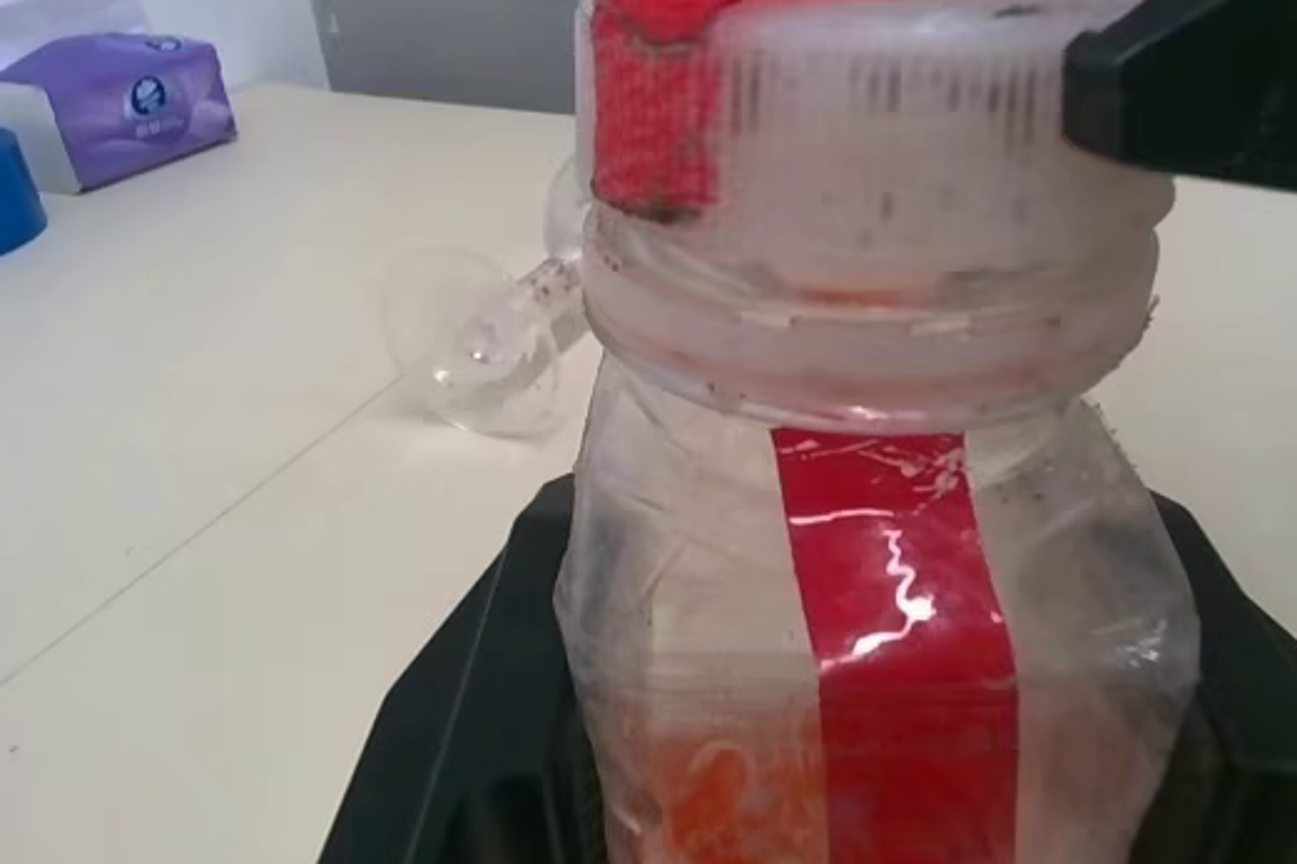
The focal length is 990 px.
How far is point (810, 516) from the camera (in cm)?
6.0
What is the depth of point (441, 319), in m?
0.328
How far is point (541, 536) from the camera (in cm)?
7.2
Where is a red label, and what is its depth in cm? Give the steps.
Pixel: (909, 638)
Endpoints: (822, 716), (1015, 694)
Size in pixels = √((1015 - 822)² + (716 - 694)²) = 194 px
Real size ≈ 1.1 cm
Depth = focal length × real size / size in pixels = 990 × 1.1 / 194 = 5.6 cm
